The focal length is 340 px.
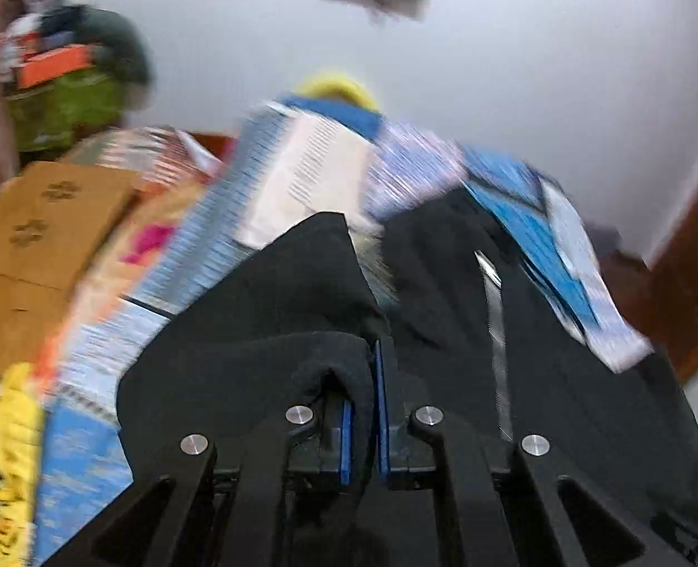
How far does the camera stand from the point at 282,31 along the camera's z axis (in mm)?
1036

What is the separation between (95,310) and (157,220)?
0.190 metres

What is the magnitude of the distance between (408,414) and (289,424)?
0.101 feet

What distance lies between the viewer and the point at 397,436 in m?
0.077

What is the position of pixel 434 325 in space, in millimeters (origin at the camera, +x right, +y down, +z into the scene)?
(83, 41, 322)

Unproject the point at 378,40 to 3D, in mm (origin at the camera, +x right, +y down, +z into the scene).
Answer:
(100, -915, 1055)

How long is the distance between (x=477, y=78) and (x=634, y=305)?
4.932 feet

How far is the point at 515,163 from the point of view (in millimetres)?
681

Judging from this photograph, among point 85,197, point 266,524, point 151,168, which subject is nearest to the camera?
point 266,524

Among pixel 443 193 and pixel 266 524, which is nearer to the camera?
pixel 266 524

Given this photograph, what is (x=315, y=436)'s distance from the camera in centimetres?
8.0

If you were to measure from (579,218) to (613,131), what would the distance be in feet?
3.410

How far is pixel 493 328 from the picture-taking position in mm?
329

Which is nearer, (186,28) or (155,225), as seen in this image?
(155,225)

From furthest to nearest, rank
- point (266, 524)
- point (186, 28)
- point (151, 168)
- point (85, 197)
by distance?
point (186, 28) → point (151, 168) → point (85, 197) → point (266, 524)

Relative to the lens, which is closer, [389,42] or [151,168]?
[151,168]

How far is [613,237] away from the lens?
128.8 cm

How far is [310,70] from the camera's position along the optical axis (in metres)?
1.154

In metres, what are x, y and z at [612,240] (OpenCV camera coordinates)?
(1.269, -0.188, 1.284)

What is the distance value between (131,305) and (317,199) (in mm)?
293

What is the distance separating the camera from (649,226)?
1.503 m

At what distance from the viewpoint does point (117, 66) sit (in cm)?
97.1

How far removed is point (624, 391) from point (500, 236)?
10.80 inches
